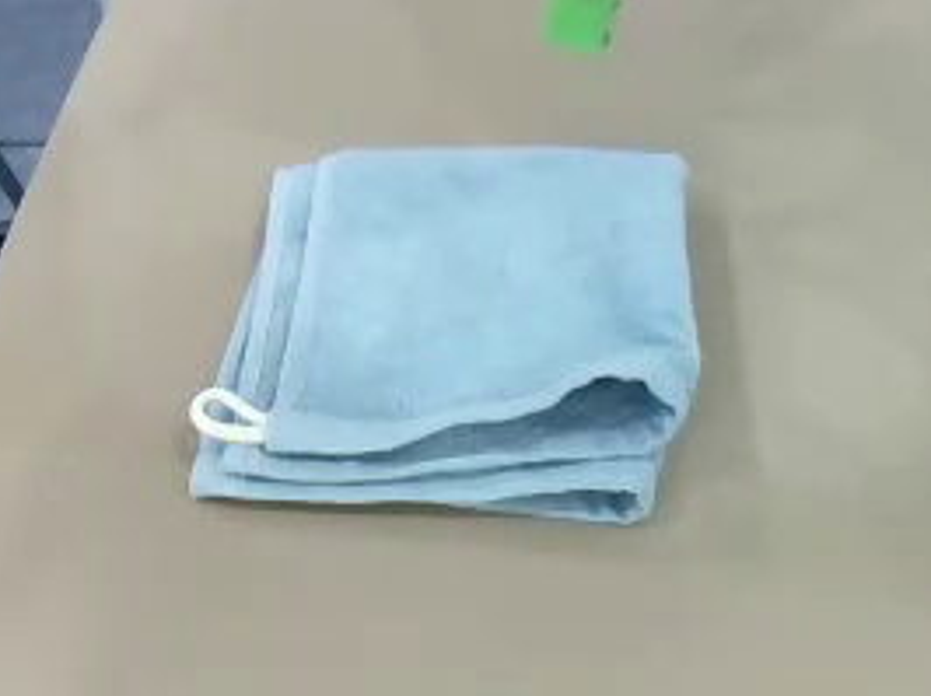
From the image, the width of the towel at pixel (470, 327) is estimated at 19 centimeters.
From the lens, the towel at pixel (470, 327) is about 51 centimeters away.
